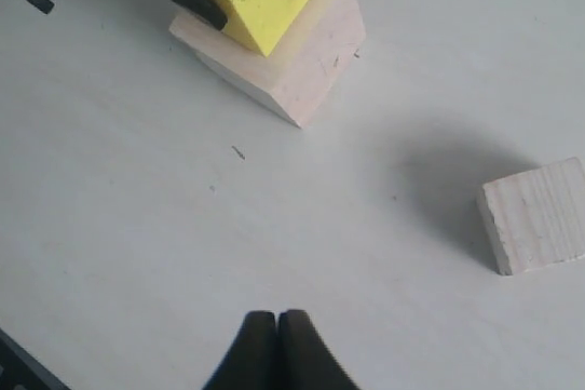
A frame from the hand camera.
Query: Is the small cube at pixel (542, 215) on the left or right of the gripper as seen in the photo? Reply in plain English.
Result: To reach the small cube at pixel (542, 215), the hand has to go right.
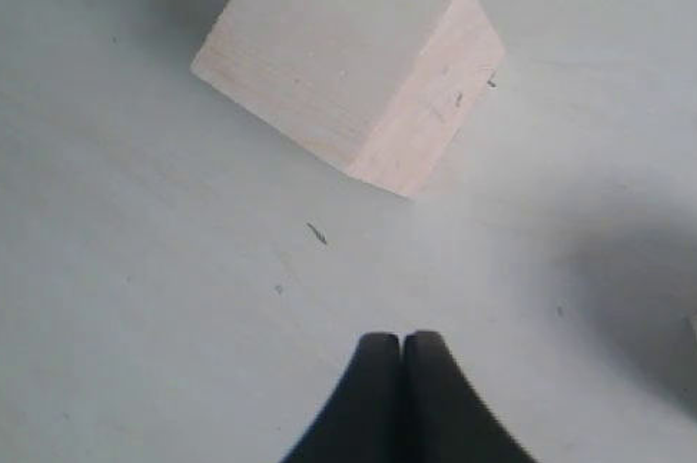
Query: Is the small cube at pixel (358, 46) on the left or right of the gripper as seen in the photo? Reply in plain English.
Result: To reach the small cube at pixel (358, 46), the hand has to go left.
